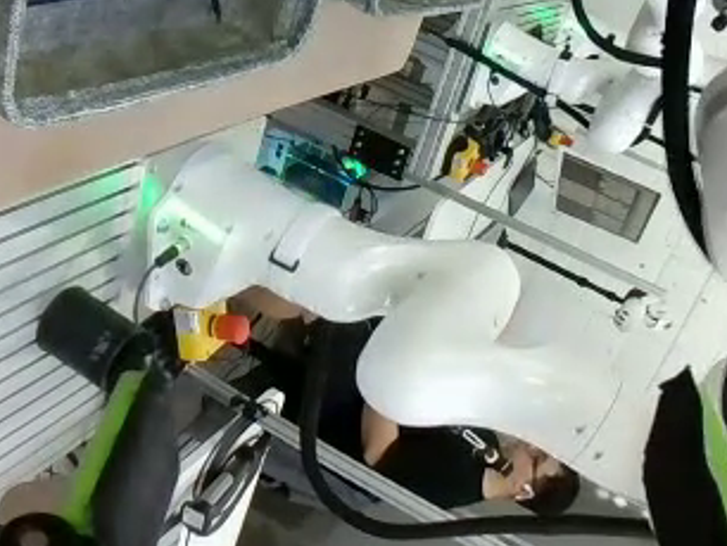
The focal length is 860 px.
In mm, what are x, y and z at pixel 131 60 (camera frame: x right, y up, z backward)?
(-142, 128, -503)

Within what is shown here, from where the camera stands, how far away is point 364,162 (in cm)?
208.1

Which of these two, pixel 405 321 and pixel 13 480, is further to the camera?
pixel 13 480

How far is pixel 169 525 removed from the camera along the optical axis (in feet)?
3.829

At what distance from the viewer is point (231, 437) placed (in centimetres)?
123.6

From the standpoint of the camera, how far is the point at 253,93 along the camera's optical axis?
0.731 m

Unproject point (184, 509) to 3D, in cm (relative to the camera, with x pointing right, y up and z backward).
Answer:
(-24.7, -33.2, -115.7)

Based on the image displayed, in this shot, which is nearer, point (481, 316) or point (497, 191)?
point (481, 316)

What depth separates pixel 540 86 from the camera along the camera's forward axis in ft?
6.302

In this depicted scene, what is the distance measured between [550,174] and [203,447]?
2098mm

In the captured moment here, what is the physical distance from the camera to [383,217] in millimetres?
2317

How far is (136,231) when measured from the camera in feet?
3.067

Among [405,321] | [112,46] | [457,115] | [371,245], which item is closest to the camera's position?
[112,46]

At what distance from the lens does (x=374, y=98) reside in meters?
2.103

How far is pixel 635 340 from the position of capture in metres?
3.303

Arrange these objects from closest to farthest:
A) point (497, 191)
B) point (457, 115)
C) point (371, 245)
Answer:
1. point (371, 245)
2. point (457, 115)
3. point (497, 191)

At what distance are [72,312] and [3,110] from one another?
53.7cm

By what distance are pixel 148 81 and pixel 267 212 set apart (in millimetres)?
466

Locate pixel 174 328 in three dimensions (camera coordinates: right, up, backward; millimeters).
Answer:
(-240, -74, -1085)

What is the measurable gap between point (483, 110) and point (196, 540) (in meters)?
1.237

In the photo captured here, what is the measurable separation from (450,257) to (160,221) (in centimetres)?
32.0

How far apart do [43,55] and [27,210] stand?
1.059 feet

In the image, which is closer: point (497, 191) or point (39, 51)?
point (39, 51)
